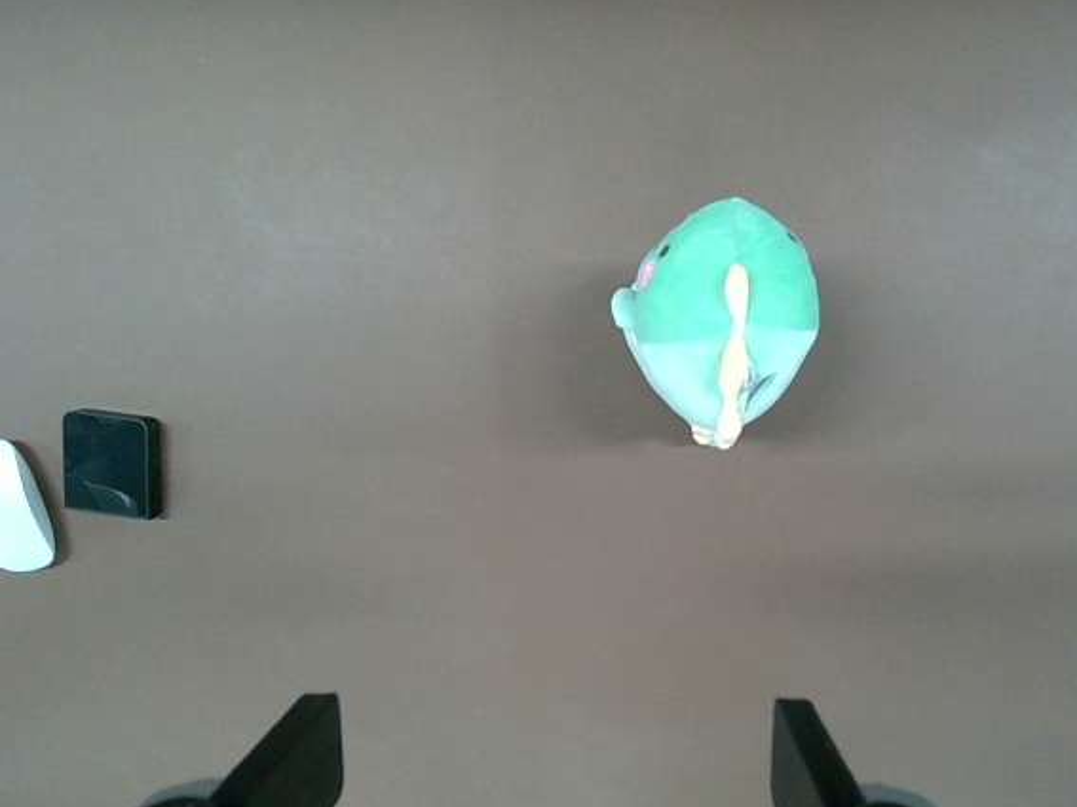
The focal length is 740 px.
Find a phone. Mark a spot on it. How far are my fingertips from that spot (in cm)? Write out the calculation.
Where the fingertips would meet: at (564, 716), depth ≈ 16.4 cm
Phone: at (113, 464), depth ≈ 59.7 cm
Forward = object depth − fingertip depth = 59.7 − 16.4 = 43.3 cm
Right of the fingertips ≈ -39.9 cm
Down from the fingertips ≈ -4.7 cm
Distance = √(forward² + right² + down²) = √(43.3² + (-39.9)² + (-4.7)²) = 59.1 cm
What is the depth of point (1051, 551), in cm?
57.1
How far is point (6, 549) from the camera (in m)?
0.618
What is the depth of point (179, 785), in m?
0.663
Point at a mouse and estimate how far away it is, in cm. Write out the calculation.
Pixel: (23, 509)
Edge pixels: (28, 466), (28, 570)
Size in the image = 570 − 466 = 104 px
Real size ≈ 9.1 cm
Depth = focal length × real size / size in the image = 740 × 9.1 / 104 = 64.8 cm
